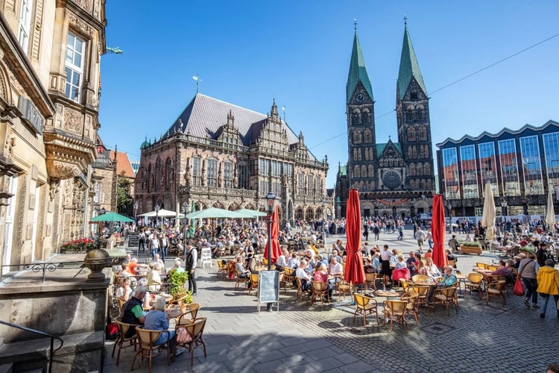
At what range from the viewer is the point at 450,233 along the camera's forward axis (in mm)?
31578

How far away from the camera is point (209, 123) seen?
4072 centimetres

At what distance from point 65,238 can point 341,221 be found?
31049 millimetres

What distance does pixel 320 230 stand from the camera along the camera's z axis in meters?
34.7

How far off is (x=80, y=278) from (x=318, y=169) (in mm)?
49981

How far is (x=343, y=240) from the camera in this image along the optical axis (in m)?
27.9

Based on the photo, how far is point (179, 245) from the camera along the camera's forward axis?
1853cm

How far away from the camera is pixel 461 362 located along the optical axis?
5.25m

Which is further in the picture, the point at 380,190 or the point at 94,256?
the point at 380,190

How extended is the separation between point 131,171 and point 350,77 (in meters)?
55.6

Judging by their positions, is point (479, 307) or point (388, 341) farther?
point (479, 307)

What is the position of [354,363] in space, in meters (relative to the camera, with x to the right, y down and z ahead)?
(1.33, 3.15, 5.21)

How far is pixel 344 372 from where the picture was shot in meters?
4.89

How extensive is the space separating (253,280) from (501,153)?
66.9 m

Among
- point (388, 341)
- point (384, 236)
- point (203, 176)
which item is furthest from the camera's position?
point (203, 176)

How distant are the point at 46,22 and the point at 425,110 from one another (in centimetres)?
7545

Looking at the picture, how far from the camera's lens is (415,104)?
6950 centimetres

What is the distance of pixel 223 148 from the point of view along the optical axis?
39562mm

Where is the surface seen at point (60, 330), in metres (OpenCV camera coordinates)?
(-3.66, 2.42, 4.91)

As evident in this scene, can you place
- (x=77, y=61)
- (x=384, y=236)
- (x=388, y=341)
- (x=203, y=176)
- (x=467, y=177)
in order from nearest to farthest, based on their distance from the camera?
1. (x=388, y=341)
2. (x=77, y=61)
3. (x=384, y=236)
4. (x=203, y=176)
5. (x=467, y=177)

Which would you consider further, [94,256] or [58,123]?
[58,123]

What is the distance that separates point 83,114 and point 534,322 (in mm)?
12781

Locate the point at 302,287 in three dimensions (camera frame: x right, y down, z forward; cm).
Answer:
(78, 334, 968)
